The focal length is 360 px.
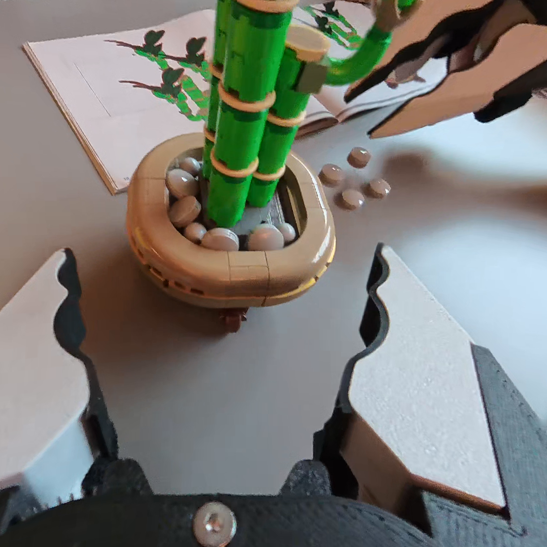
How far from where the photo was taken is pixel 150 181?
0.512 feet

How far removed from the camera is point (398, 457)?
0.214 feet

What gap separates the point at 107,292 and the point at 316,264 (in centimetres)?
10.9

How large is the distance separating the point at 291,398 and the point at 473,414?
11.4 centimetres

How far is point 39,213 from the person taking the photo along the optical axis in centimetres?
19.3

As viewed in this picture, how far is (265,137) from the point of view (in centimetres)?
13.6

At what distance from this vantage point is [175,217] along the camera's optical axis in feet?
0.500

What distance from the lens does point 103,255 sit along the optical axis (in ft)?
0.626

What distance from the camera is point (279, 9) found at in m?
0.090

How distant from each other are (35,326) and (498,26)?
303mm

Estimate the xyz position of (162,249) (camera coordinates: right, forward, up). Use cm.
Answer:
(-4.5, 14.0, 1.0)

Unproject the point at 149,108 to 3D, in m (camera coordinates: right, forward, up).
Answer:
(-0.095, 0.263, 0.126)

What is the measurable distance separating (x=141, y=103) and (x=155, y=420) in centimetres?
22.9

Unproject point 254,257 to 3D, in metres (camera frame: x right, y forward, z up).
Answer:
(-0.009, 0.150, 0.007)

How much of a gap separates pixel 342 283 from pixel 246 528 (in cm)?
18.3

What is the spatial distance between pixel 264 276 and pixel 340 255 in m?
0.099

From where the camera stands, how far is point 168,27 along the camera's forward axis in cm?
32.5

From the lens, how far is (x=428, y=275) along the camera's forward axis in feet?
0.804
